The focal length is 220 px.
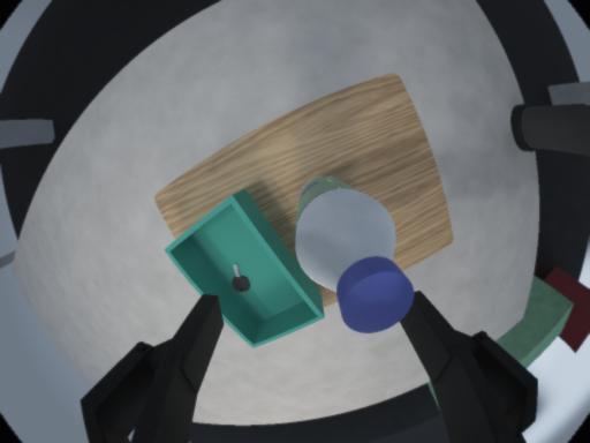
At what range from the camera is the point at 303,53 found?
219 millimetres

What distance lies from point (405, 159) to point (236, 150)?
8.49 inches

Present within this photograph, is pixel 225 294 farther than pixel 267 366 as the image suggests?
No

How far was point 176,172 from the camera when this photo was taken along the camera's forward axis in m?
0.264

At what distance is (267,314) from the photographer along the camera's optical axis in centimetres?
31.7

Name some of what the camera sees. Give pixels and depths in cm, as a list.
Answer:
- bottle [347, 241]: 9.9 cm
- bin [267, 286]: 30.3 cm
- key [240, 280]: 29.7 cm

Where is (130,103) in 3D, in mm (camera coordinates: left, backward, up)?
(252, -234, 182)

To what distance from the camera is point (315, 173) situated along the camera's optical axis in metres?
0.261

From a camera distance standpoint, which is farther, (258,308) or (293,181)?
(258,308)

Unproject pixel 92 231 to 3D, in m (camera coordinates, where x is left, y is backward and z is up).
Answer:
(0.392, -0.294, -0.019)

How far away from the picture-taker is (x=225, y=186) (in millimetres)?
267

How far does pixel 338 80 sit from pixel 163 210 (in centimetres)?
29.7

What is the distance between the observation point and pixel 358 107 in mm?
236

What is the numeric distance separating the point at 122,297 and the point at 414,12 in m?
0.729

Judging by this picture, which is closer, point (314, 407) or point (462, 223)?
point (462, 223)

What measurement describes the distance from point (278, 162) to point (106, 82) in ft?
6.007

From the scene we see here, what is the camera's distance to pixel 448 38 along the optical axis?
193 millimetres

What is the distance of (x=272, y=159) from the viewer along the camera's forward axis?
0.844ft
